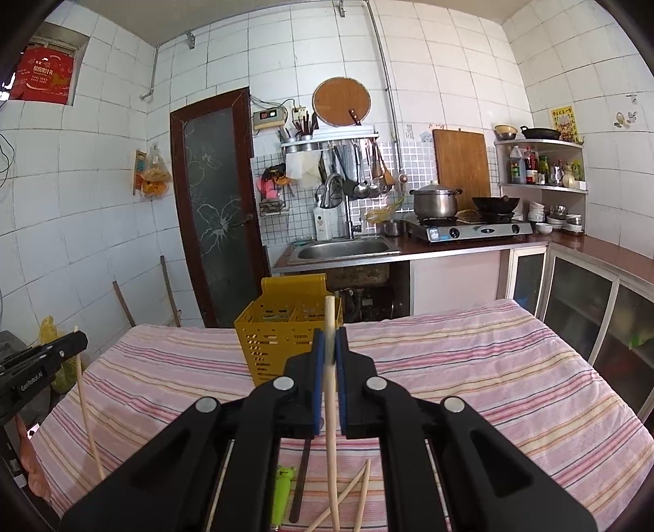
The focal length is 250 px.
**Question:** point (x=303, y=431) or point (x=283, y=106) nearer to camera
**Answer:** point (x=303, y=431)

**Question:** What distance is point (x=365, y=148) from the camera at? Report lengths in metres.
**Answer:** 1.43

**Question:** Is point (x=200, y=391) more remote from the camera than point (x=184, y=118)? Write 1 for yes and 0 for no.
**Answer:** 0

